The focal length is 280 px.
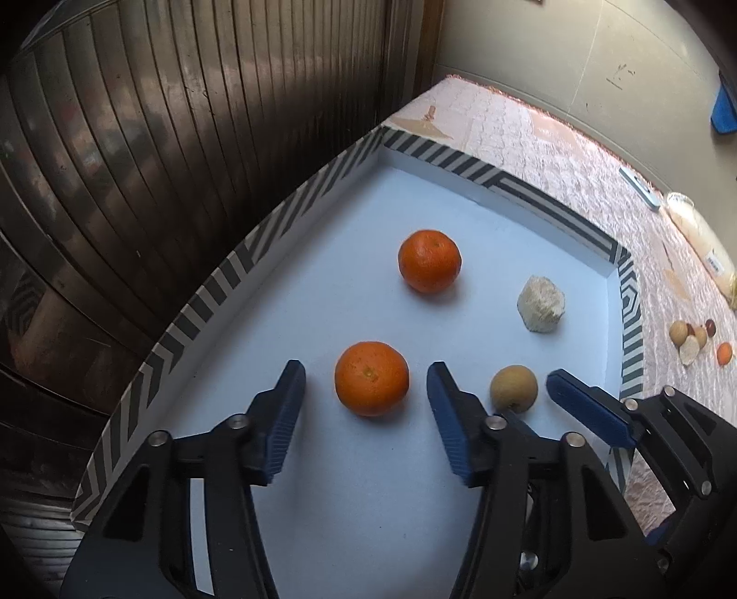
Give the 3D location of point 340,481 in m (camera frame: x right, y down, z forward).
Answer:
(-0.011, 0.078, 0.106)

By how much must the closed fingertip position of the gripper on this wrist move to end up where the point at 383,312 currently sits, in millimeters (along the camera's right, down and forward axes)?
(10, -29, 18)

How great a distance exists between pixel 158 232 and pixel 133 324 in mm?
86

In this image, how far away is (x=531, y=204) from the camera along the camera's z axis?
0.573 ft

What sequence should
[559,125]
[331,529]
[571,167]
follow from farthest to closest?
[559,125] → [571,167] → [331,529]

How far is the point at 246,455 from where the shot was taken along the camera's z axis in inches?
2.62

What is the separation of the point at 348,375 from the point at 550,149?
0.399m

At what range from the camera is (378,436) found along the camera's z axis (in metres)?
0.117

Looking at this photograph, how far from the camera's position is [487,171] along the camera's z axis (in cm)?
17.6

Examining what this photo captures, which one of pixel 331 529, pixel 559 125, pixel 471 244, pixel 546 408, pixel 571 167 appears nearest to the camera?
pixel 331 529

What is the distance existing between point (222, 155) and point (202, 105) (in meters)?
0.061

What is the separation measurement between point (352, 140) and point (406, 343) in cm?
46.6

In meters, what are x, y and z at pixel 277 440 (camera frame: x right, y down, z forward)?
(-0.027, 0.044, 0.080)

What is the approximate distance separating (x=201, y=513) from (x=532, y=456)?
140mm

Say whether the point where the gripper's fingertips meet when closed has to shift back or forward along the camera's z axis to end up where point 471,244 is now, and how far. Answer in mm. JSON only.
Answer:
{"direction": "forward", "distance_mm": 46}

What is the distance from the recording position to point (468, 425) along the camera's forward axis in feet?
0.258

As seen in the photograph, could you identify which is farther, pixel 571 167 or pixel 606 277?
pixel 571 167

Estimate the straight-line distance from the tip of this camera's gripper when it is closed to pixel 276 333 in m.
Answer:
0.049

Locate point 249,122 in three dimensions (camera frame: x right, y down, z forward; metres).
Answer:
(-0.120, -0.187, 0.237)

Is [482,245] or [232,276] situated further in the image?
[482,245]

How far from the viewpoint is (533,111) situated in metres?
0.372

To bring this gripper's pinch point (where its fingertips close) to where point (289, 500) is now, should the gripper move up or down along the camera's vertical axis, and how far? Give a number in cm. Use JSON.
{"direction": "down", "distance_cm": 5.2}

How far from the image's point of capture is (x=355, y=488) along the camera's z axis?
10.5 cm

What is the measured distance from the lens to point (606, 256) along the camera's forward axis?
0.526ft

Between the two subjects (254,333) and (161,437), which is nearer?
(161,437)

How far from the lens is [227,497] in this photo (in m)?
0.048

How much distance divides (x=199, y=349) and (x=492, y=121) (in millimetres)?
419
